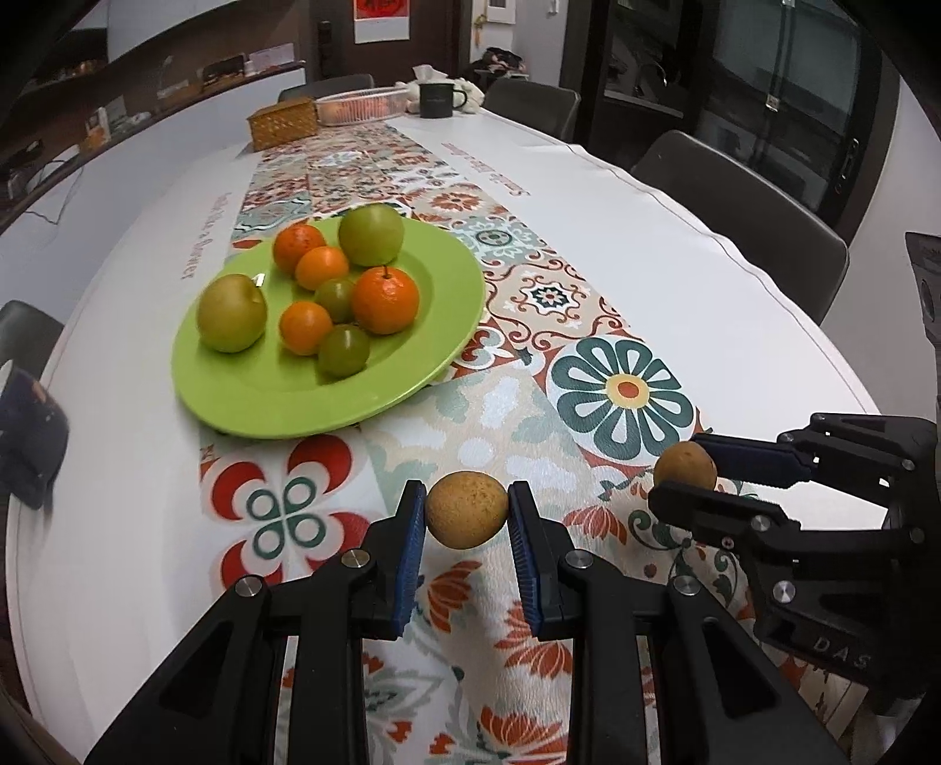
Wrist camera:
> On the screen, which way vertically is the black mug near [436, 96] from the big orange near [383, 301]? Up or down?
up
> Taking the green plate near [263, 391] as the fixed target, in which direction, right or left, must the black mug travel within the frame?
left
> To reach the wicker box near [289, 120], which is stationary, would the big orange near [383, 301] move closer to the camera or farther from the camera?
farther
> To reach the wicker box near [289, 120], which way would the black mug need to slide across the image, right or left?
left
